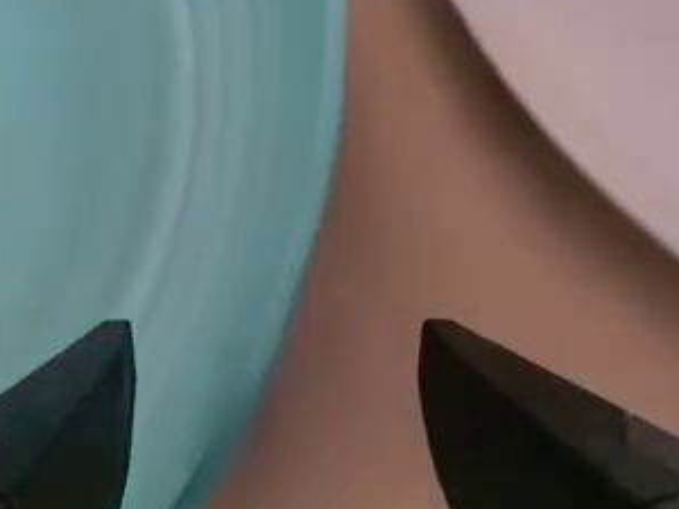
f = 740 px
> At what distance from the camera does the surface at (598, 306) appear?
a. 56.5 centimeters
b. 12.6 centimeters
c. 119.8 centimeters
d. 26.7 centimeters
b
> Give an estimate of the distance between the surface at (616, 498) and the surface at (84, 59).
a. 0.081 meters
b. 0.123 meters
b
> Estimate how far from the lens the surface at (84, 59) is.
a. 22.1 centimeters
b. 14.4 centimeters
b
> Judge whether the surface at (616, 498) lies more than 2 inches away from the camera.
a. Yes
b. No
a
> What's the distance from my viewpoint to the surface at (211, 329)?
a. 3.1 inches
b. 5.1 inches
b
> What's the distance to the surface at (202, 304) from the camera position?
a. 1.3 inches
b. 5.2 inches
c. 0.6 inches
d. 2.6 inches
b
